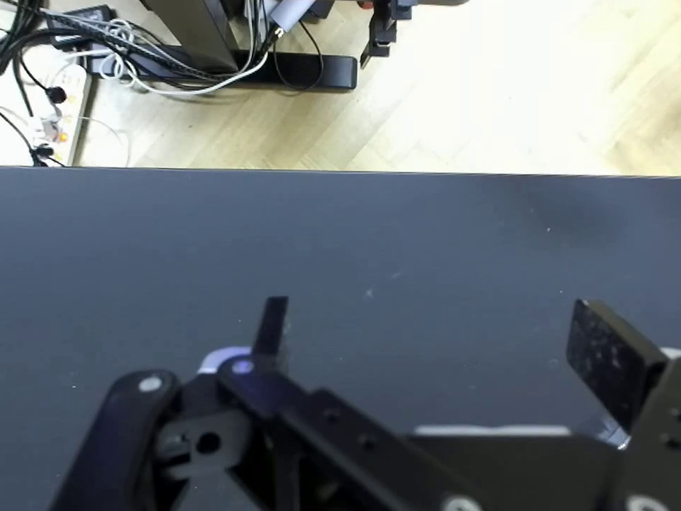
Give an estimate of the distance between the spot at <25, 354> and the table located at <128, 248>. 14.5 centimeters
Give me the range from the camera to the spot at <356, 67>. 135.7 centimeters
Range to the table located at <128, 248>? 49.6 centimeters
the spot at <554, 439> further from lens than the spot at <511, 354>
Reply YES or NO. NO
Is the spot at <25, 354> nearer the camera than the spot at <209, 25>, or is it the reverse? the spot at <25, 354>
Is the spot at <188, 87> nearer to the point the photo was taken from than the spot at <125, 257>? Reply YES or NO. NO
